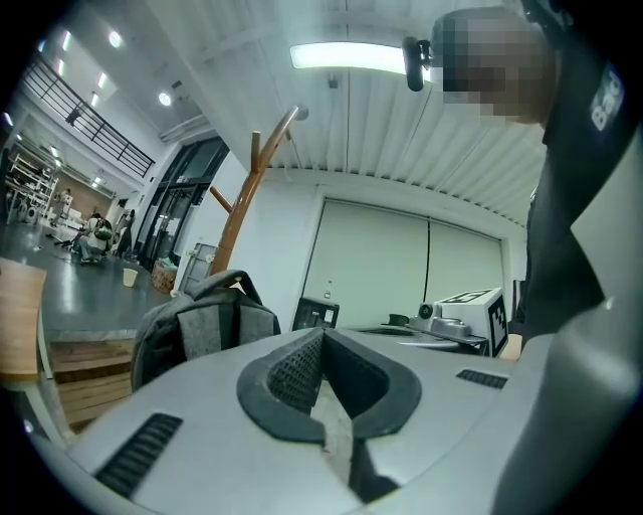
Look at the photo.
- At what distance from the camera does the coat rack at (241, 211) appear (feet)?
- 1.0 ft
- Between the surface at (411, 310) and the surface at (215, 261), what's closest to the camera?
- The surface at (215, 261)
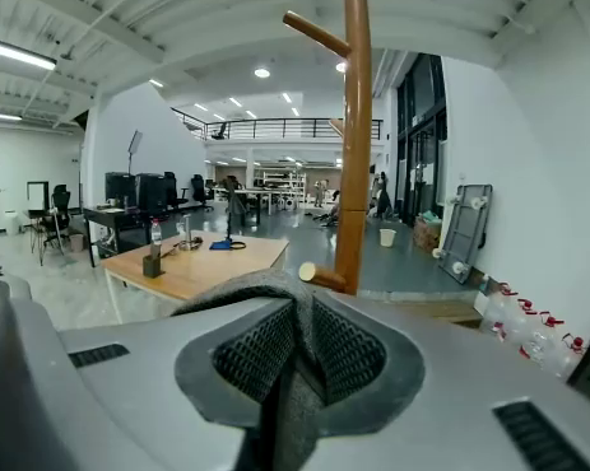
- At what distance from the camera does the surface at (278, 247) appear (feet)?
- 5.0 ft
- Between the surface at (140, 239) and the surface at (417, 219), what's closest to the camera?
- The surface at (140, 239)
